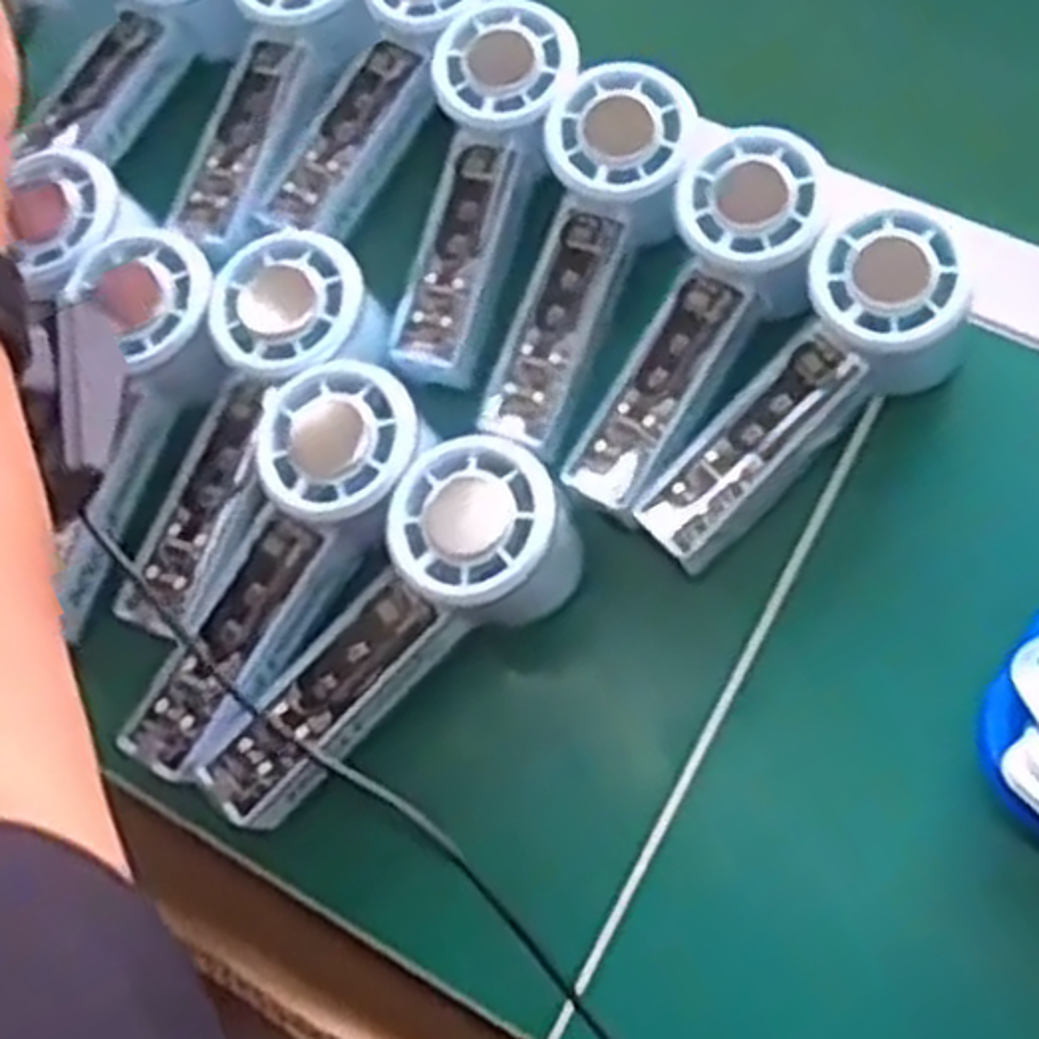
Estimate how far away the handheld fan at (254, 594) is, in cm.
49.5
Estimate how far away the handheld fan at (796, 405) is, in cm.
51.5
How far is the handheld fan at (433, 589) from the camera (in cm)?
48.9
